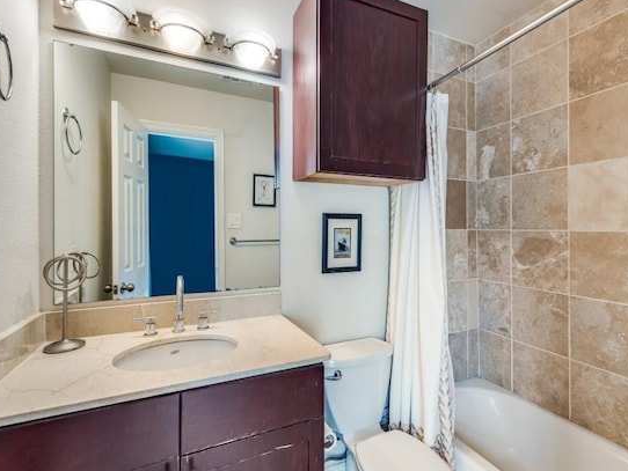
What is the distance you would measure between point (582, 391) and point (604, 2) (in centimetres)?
176

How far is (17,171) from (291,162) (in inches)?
39.3

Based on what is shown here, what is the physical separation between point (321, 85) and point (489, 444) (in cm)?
202

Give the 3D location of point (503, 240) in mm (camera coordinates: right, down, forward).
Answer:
(1094, 26, 1850)

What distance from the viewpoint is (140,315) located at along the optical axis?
1.32 metres

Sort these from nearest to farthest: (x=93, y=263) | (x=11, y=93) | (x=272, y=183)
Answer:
(x=11, y=93)
(x=93, y=263)
(x=272, y=183)

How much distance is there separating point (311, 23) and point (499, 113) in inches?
48.9

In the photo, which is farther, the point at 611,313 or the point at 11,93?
the point at 611,313

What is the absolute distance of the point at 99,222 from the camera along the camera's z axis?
4.22 feet

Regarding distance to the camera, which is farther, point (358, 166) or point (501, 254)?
point (501, 254)

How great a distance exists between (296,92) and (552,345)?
178 cm

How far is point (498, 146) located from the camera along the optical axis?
1.87m

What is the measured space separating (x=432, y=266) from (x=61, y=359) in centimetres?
147

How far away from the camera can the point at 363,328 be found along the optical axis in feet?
5.75

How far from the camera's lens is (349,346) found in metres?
1.60

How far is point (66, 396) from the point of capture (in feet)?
2.70

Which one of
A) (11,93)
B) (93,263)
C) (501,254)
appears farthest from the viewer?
(501,254)

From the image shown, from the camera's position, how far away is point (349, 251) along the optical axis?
1.69 meters

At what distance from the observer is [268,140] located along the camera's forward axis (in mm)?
1539

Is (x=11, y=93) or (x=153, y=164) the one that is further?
(x=153, y=164)

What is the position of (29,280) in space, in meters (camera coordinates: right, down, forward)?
(-0.98, 0.16, 1.14)

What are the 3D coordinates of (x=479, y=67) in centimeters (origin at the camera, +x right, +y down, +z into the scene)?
(103, -105, 198)

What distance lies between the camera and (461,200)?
78.6 inches
